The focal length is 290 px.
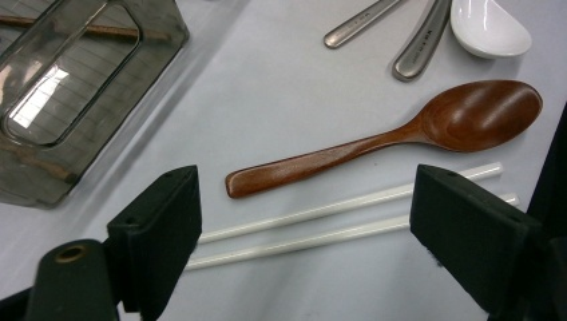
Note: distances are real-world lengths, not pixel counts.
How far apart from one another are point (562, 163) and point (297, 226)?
0.16 m

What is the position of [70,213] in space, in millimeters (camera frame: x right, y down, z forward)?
(-128, 31, 172)

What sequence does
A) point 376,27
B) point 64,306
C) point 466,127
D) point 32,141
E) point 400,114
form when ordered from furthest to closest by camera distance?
1. point 376,27
2. point 400,114
3. point 466,127
4. point 32,141
5. point 64,306

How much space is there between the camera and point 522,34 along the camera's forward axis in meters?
0.18

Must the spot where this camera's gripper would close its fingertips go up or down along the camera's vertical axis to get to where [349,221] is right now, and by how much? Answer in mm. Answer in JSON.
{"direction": "down", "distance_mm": 27}

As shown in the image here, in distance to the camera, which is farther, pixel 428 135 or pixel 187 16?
pixel 187 16

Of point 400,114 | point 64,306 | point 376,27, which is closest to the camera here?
point 64,306

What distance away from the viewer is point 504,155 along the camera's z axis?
17.1 centimetres

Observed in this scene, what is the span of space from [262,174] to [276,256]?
0.05 m

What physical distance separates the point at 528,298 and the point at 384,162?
0.380ft

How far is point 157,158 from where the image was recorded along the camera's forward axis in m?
0.18

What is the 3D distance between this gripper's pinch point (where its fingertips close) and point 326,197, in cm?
6.0

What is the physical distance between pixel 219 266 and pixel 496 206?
0.13 meters

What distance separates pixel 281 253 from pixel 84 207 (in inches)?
4.77

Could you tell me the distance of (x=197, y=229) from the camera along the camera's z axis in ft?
0.30

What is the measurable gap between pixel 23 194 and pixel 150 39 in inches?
4.33

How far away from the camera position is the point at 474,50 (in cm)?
17.9

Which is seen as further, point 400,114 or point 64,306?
point 400,114

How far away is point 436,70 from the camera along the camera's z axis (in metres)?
0.19

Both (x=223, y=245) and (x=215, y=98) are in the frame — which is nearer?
(x=223, y=245)

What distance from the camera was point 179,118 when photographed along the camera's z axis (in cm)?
19.0

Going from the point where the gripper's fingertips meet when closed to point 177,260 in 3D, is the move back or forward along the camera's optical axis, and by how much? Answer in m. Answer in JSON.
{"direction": "back", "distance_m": 0.036}

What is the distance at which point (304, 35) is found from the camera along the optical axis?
206 mm

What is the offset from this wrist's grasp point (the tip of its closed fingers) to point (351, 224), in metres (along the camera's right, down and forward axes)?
(0.029, 0.028, 0.050)

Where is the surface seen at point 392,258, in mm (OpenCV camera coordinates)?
(59, 53, 156)

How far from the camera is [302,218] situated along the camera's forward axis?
0.17 metres

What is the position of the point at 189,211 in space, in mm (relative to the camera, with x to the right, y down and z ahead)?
(-28, 15, 85)
